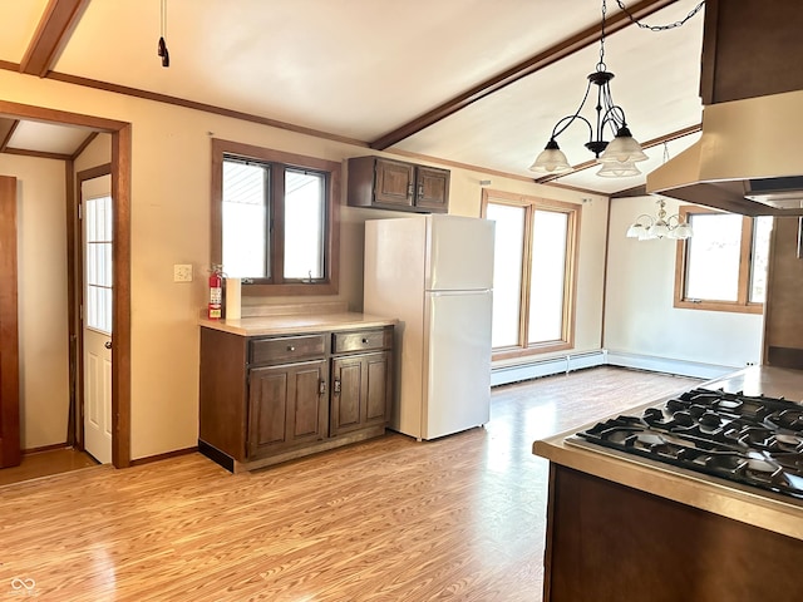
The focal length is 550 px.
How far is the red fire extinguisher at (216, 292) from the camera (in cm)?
368.0
